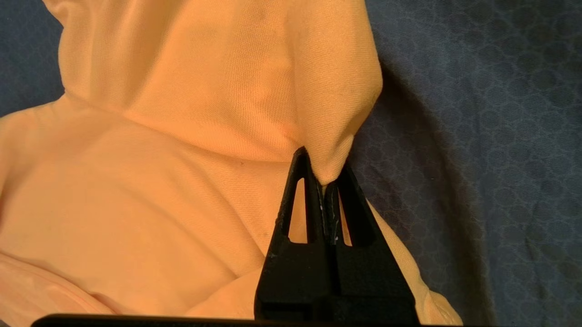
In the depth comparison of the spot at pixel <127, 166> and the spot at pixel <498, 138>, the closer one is the spot at pixel <498, 138>.
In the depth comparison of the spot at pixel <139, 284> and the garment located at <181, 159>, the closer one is the garment located at <181, 159>.
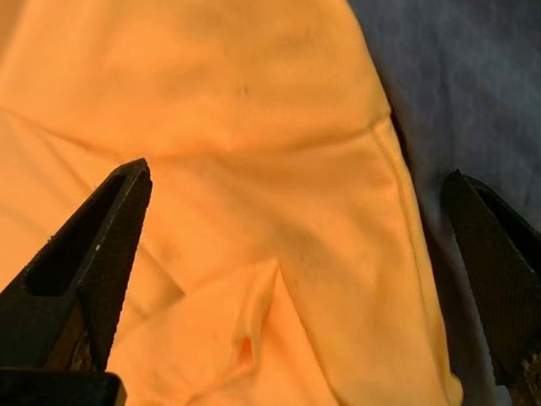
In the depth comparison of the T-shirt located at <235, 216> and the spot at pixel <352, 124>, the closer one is the spot at pixel <352, 124>.
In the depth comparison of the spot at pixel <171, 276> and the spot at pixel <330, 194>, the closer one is the spot at pixel <330, 194>.
